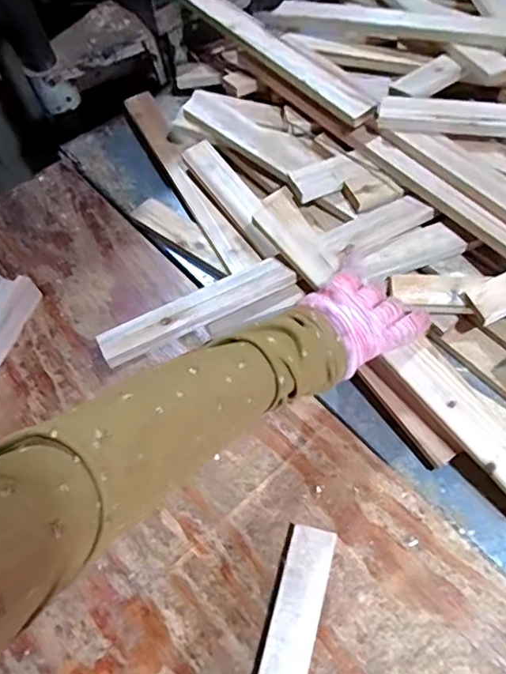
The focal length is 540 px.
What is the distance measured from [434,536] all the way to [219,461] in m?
0.220

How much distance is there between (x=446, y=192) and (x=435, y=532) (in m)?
0.373

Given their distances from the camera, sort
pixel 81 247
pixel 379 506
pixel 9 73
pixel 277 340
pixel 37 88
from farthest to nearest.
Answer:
pixel 9 73, pixel 37 88, pixel 81 247, pixel 379 506, pixel 277 340

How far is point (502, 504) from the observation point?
510mm

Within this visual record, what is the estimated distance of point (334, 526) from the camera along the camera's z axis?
1.660 feet

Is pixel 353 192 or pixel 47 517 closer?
pixel 47 517

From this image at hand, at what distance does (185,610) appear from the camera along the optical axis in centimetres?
48.8

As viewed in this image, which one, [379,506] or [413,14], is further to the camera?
[413,14]

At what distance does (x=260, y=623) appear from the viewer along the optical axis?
47.1 cm

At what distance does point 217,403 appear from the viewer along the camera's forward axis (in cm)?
37.9

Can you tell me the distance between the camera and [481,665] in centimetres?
43.5

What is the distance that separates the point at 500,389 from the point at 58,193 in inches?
24.11

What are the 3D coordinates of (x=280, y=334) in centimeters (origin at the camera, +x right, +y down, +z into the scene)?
(2.3, -0.1, 45.0)

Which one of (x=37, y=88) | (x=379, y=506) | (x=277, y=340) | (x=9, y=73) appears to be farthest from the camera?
(x=9, y=73)

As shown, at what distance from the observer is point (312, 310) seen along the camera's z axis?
0.487m

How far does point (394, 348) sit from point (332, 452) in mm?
121

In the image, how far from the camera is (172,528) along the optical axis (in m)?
0.524

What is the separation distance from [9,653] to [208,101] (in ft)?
2.183

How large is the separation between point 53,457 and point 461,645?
381 mm

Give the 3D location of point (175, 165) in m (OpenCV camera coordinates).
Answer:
(-0.101, -0.226, 0.744)

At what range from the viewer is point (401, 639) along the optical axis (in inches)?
17.82

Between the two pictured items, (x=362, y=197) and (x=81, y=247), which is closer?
(x=362, y=197)

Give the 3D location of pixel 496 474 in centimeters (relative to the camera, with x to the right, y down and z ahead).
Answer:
(22.7, 12.8, 48.5)
